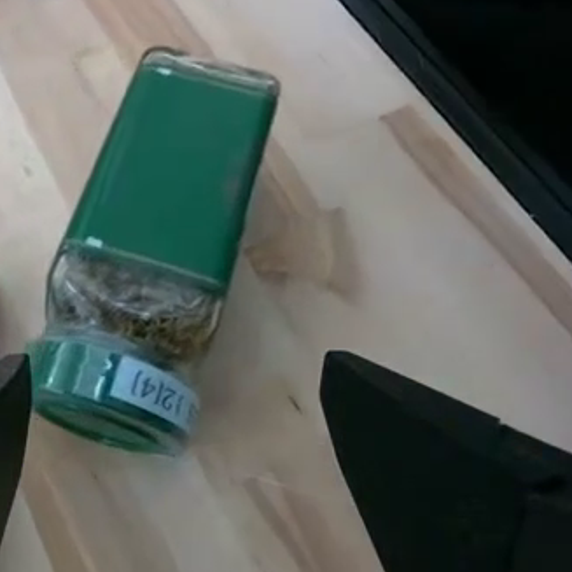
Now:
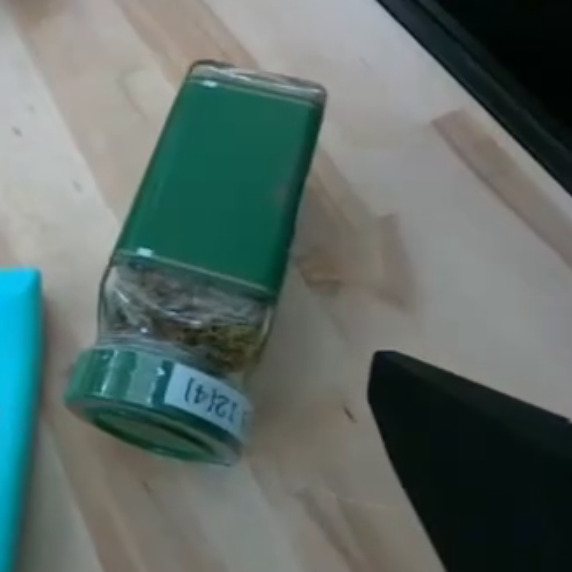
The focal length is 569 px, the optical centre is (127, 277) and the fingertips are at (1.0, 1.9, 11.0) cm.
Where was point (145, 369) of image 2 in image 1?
[94, 361]
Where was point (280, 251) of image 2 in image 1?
[231, 243]
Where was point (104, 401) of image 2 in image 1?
[51, 394]
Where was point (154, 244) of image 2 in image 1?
[105, 234]
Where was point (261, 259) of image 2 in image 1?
[211, 252]
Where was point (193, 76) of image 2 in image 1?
[148, 62]
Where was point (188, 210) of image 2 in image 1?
[139, 200]
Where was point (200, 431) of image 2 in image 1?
[147, 424]
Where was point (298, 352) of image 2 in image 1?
[245, 341]
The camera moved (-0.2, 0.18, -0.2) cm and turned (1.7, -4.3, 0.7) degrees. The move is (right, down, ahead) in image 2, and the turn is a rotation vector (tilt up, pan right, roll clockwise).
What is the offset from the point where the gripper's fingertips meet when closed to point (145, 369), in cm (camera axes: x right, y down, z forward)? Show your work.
Match in image 1: (94, 361)
Lens distortion: small
With the camera's turn undone = (94, 361) rotated by (-1.7, 4.3, -0.7) degrees = (138, 378)
Disparity in y = 378 - 369 = 9 px, too small to triangulate
Depth: about 12.5 cm
Right of the camera = (x - centre x) * depth / focal length = (145 - 127) * 12.5 / 569 = 0.4 cm
Down from the camera = (y - centre y) * depth / focal length = (369 - 277) * 12.5 / 569 = 2.0 cm
Offset = (right, down, depth) - fingertips = (0.4, 2.0, 12.5) - (1.0, 1.9, 11.0) = (-0.6, 0.1, 1.5) cm
Between the fingers? maybe
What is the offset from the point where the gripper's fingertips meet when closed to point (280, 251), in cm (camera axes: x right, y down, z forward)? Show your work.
Match in image 1: (231, 243)
Lens distortion: small
With the camera's turn undone = (231, 243) rotated by (-1.7, 4.3, -0.7) degrees = (275, 258)
Disparity in y = 258 - 251 = 7 px, too small to triangulate
Depth: about 13.9 cm
Right of the camera = (x - centre x) * depth / focal length = (280 - 127) * 13.9 / 569 = 3.7 cm
Down from the camera = (y - centre y) * depth / focal length = (251 - 277) * 13.9 / 569 = -0.6 cm
Offset = (right, down, depth) - fingertips = (3.7, -0.6, 13.9) - (1.0, 1.9, 11.0) = (2.7, -2.5, 2.9) cm
Between the fingers? no
